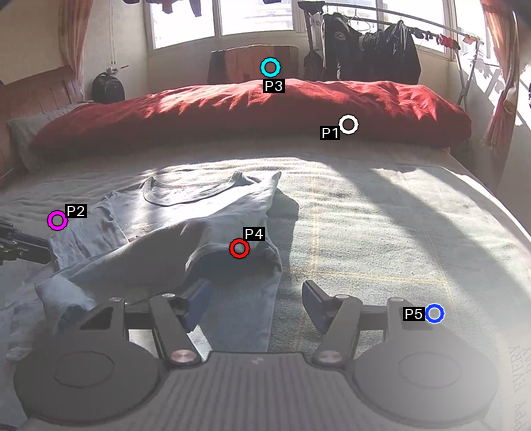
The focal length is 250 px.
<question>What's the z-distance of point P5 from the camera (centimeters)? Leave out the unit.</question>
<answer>18.4</answer>
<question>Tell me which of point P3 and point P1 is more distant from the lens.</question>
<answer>point P3</answer>
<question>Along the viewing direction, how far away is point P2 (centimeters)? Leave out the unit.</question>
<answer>39.4</answer>
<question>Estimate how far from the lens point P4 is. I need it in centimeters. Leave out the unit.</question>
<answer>22.9</answer>
